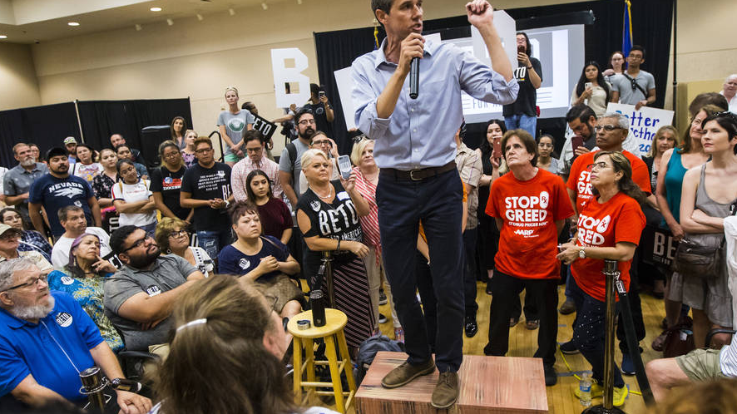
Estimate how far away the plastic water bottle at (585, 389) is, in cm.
254.5
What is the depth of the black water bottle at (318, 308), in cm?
236.1
